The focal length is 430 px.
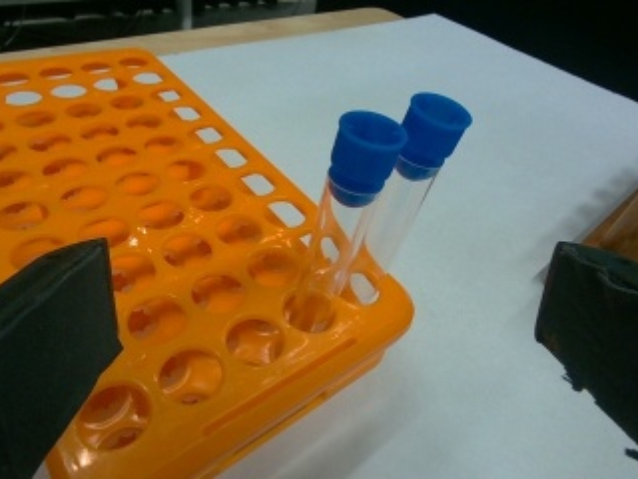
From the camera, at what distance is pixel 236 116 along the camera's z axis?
0.326 metres

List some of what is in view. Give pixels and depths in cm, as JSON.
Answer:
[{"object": "orange rack", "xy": [162, 270], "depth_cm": 14.8}]

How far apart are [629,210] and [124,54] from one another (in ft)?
1.021

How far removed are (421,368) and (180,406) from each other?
0.389 feet

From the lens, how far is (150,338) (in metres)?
0.132

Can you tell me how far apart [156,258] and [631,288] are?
13.4cm

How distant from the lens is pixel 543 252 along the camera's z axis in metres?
0.278

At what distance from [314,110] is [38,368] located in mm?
321

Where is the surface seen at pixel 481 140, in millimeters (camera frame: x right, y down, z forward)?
(133, -82, 368)

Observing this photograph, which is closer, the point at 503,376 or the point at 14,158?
the point at 14,158

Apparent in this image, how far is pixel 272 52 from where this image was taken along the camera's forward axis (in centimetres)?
42.3

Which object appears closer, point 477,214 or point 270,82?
point 477,214

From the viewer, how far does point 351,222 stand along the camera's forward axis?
11.8 cm

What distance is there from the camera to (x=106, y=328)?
0.080 m

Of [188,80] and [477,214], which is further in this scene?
[188,80]

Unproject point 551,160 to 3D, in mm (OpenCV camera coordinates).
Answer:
(188, -64, 366)

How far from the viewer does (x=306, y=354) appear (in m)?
0.137

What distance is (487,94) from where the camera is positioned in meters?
0.442
